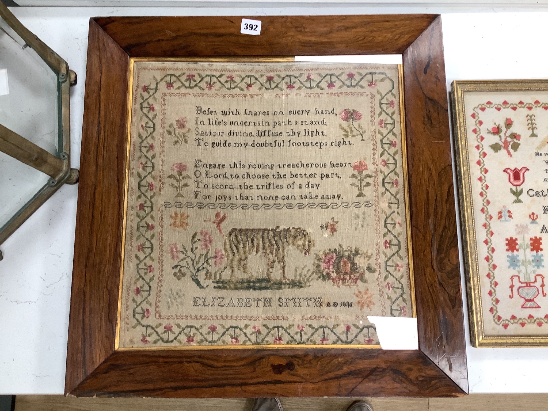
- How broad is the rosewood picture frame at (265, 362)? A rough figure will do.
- My estimate is 52 cm.
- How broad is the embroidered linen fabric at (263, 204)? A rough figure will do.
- My estimate is 48 cm.
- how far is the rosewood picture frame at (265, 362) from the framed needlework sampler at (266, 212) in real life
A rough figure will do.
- About 20 cm.
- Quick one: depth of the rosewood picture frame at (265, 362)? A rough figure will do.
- I'd estimate 58 cm.
